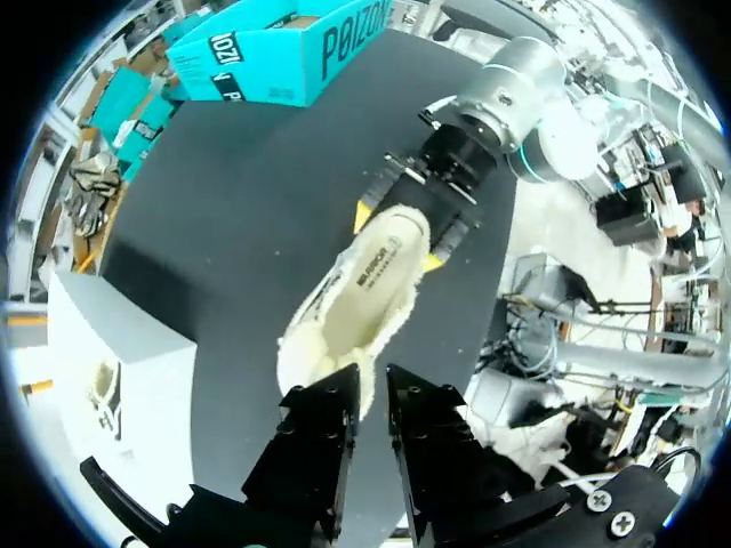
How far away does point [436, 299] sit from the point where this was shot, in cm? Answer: Point [436, 299] sits about 31.1 cm away.
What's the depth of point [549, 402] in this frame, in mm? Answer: About 825 mm.
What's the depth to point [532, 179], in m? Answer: Its depth is about 0.321 m.
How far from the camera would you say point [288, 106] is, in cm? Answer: Somewhere near 30.0 cm.
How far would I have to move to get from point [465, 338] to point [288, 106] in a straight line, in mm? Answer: approx 451 mm
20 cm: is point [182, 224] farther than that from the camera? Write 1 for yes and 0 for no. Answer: 1
